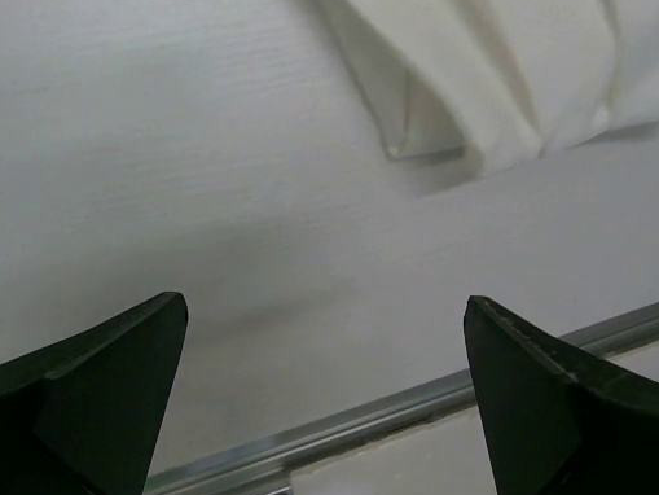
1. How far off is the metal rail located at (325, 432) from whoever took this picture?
330 millimeters.
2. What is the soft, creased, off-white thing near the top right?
A piece of cloth
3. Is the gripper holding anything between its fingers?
No, the gripper's fingers are open with nothing between them.
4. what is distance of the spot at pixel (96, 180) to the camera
246 millimeters.
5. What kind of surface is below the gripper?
It is a smooth, pale tabletop or similar flat surface with a metal strip along its edge.
